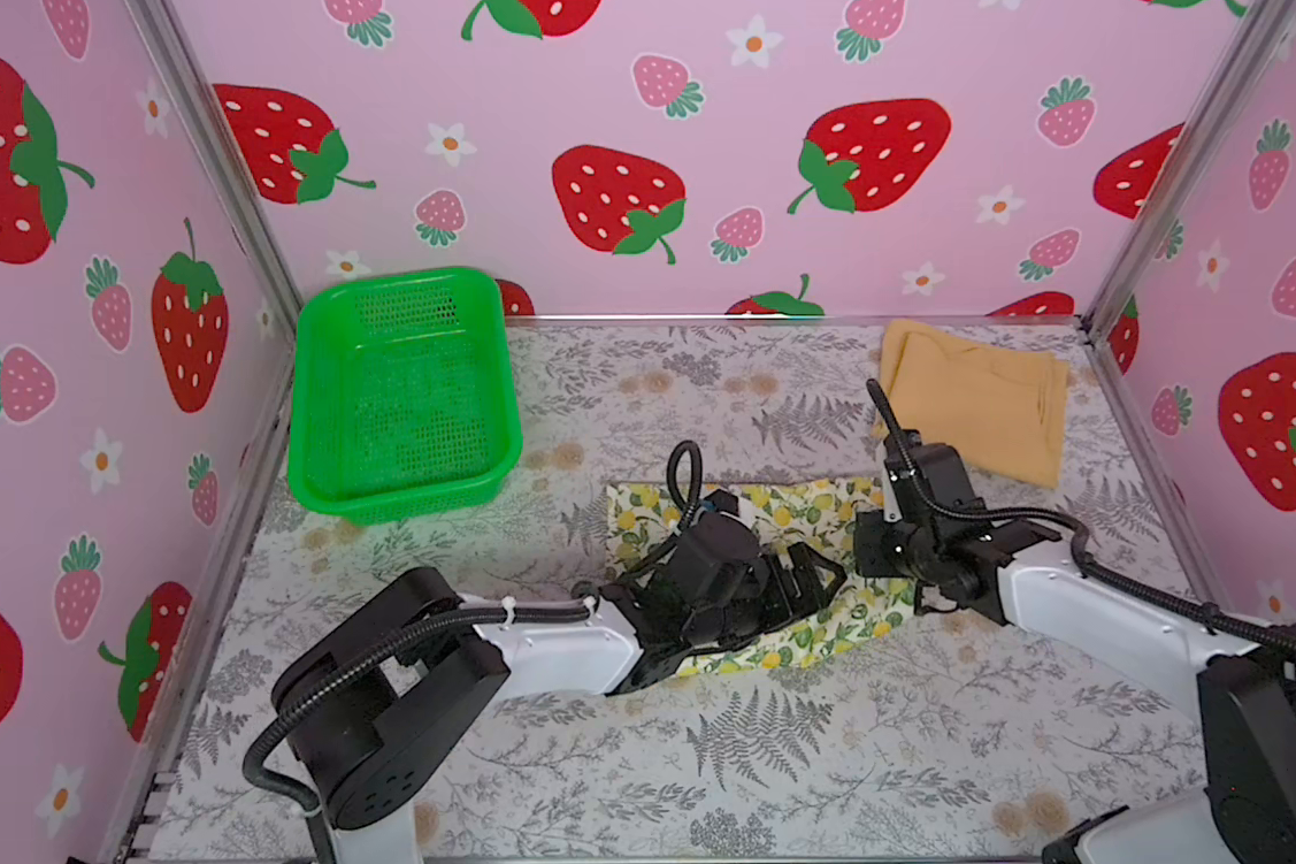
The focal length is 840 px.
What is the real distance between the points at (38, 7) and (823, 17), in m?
0.771
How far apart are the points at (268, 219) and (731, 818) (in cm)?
93.6
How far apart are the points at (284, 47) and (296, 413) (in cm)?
42.2
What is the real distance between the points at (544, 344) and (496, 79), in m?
0.379
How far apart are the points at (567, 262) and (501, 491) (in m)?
0.345
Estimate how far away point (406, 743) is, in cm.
46.6
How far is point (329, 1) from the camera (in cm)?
91.9
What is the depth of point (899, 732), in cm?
86.6
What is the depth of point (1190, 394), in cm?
107.7
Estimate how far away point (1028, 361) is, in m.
1.192
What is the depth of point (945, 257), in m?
1.205
